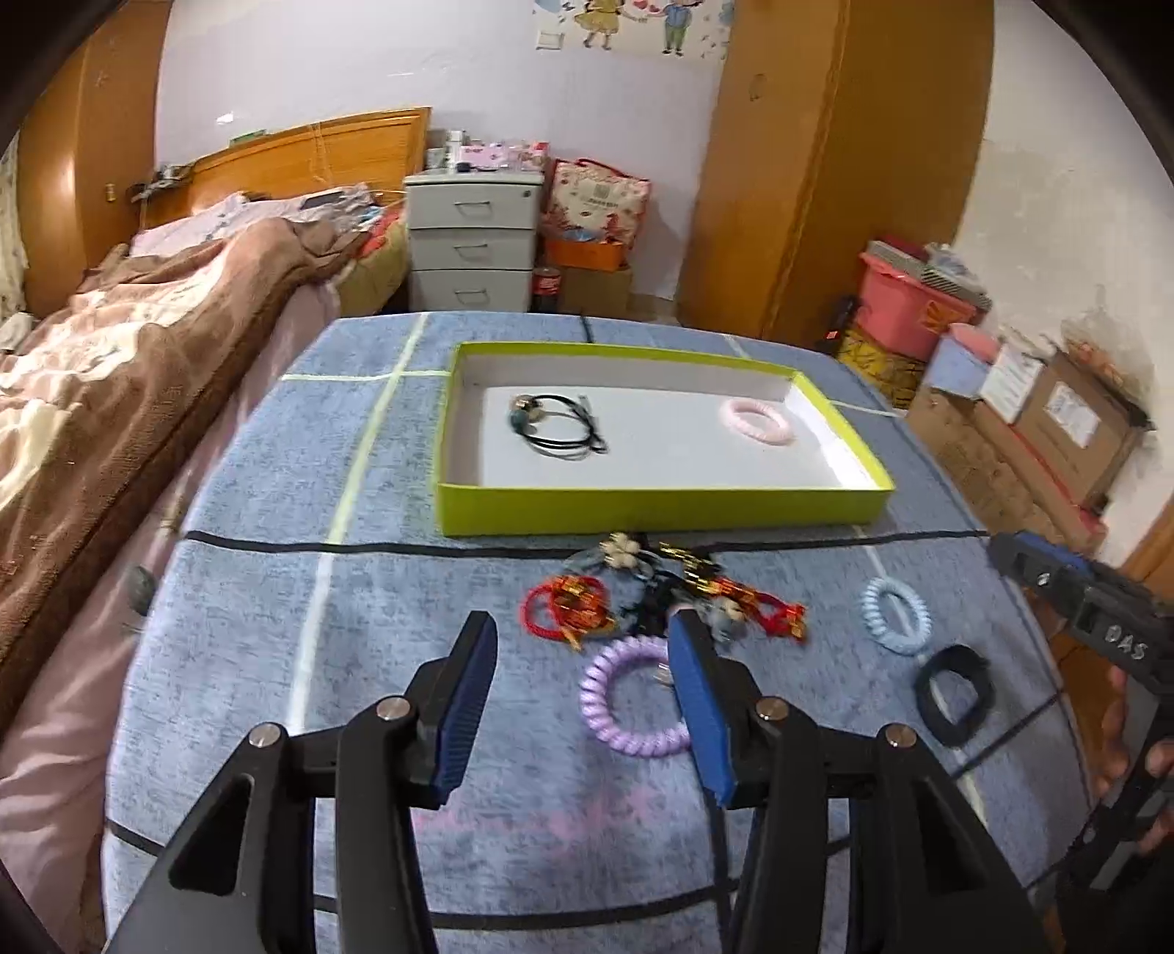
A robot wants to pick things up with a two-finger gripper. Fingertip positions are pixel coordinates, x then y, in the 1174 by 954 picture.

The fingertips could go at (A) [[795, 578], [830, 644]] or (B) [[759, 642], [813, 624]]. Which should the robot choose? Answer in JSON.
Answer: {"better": "B", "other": "misses"}

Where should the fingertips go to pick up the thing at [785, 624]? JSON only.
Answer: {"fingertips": [[774, 591], [809, 661]]}

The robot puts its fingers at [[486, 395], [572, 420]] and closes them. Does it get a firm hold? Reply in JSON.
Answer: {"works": false, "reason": "blocked"}

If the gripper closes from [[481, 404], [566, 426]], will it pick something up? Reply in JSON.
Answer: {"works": true}

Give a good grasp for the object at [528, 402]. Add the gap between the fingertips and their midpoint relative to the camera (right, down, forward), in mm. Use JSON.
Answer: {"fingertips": [[494, 409], [549, 423]], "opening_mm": 38, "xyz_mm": [-38, -57, 284]}

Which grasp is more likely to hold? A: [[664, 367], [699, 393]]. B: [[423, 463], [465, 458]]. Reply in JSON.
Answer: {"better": "B", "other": "off_balance"}

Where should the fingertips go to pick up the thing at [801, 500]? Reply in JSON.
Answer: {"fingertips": [[405, 459], [484, 454]]}

